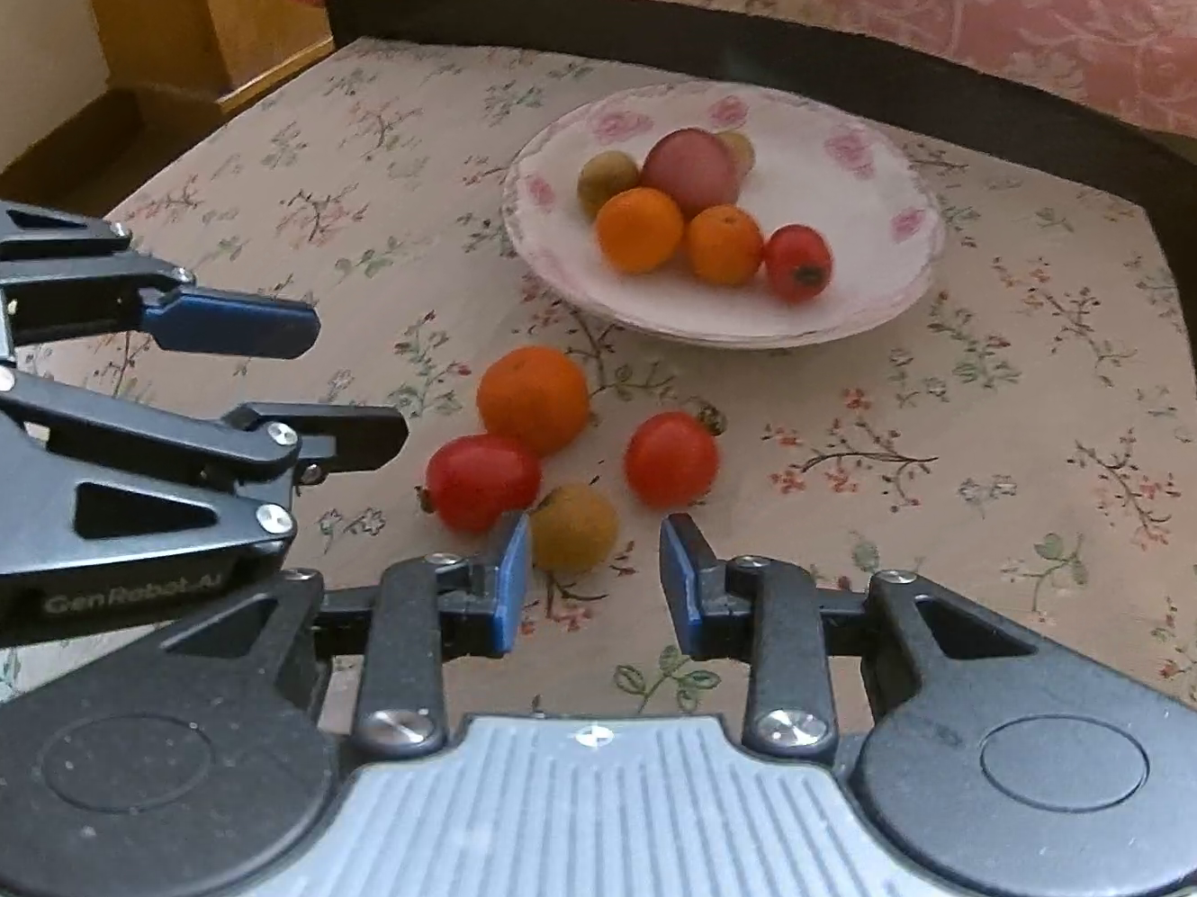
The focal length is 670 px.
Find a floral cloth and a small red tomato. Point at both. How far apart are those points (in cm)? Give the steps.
Floral cloth: pixel (1009, 440), depth ≈ 21.1 cm
Small red tomato: pixel (479, 477), depth ≈ 19.2 cm
Difference in the image plane ≈ 18.5 cm
Depth difference = 21.1 − 19.2 = 1.9 cm
Distance = √(difference in the image plane² + depth difference²) = √(18.5² + 1.9²) = 18.6 cm
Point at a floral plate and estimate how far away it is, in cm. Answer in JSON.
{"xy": [829, 172], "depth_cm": 29.7}
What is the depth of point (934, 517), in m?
0.196
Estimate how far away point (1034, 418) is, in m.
0.215
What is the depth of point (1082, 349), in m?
0.233
